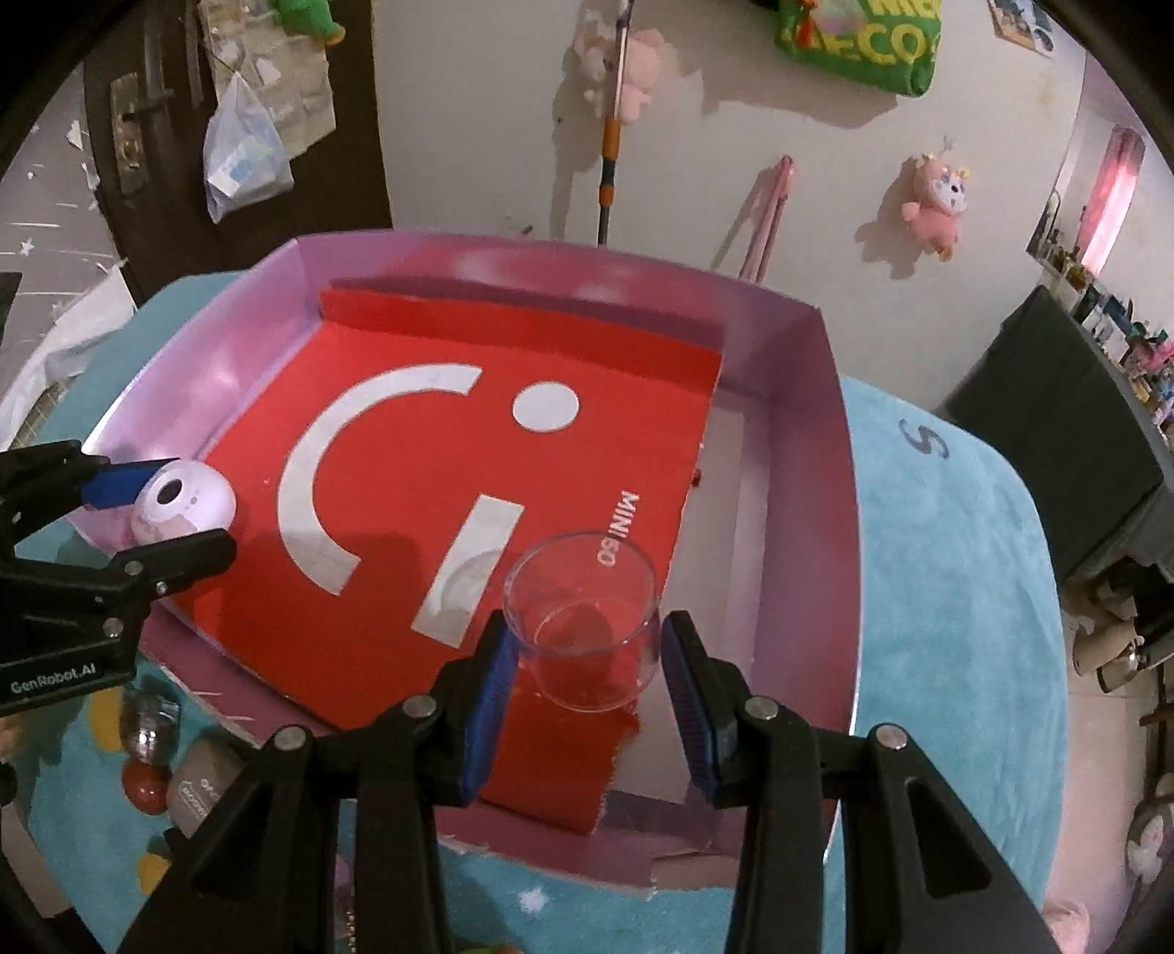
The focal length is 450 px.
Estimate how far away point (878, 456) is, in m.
0.220
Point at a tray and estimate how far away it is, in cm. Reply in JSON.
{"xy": [764, 571], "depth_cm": 17.4}
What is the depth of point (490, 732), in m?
0.082
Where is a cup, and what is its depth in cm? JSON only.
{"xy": [580, 597], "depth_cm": 13.8}
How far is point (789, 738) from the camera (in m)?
0.064
